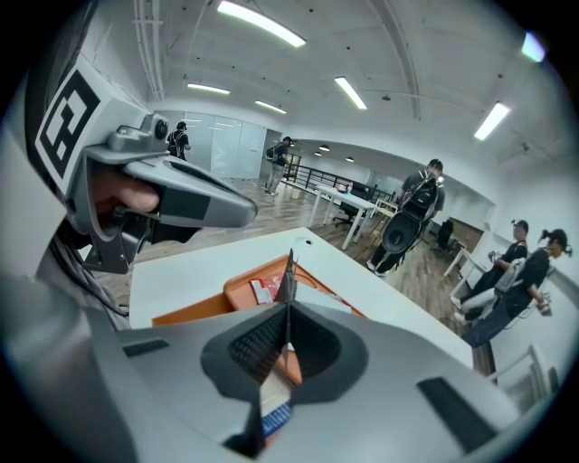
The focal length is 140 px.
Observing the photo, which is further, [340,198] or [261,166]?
[261,166]

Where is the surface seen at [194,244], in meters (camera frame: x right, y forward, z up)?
(-1.126, 1.407, -0.117)

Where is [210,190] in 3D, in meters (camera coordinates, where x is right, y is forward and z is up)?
(-0.056, 0.085, 0.031)

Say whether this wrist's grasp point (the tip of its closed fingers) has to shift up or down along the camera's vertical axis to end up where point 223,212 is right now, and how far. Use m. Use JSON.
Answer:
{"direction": "up", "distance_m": 0.069}

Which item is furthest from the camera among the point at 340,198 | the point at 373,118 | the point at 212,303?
the point at 373,118

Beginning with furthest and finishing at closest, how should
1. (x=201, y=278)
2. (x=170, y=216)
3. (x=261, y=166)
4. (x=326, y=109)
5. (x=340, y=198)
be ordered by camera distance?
1. (x=261, y=166)
2. (x=326, y=109)
3. (x=340, y=198)
4. (x=201, y=278)
5. (x=170, y=216)

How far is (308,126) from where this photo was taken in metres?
4.519

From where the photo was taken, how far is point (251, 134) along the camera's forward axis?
14.959 feet

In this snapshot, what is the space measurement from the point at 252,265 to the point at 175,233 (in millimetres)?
238

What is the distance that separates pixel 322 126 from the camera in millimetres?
4152

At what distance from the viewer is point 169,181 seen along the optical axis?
63mm

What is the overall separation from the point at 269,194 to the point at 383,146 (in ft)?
12.079

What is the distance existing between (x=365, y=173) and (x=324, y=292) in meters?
5.646

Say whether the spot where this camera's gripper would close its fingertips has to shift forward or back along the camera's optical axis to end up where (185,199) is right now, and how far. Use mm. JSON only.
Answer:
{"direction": "back", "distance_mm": 34}

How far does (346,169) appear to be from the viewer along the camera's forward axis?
16.201 ft

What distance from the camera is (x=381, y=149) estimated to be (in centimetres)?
319.2

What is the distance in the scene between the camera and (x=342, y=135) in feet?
12.584

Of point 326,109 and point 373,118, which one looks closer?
point 373,118

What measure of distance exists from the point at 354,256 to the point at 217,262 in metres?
1.939

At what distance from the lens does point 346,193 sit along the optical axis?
6.885 ft

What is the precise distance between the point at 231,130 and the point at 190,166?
5830mm

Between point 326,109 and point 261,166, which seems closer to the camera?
point 326,109

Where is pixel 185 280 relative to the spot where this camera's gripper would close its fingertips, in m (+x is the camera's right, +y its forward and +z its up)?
(-0.220, 0.135, -0.046)

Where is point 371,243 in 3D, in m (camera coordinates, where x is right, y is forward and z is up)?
(1.536, 2.389, -0.174)

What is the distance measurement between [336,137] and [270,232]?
4309 millimetres

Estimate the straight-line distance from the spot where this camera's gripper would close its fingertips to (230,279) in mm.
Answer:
116

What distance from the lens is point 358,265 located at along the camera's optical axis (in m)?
0.429
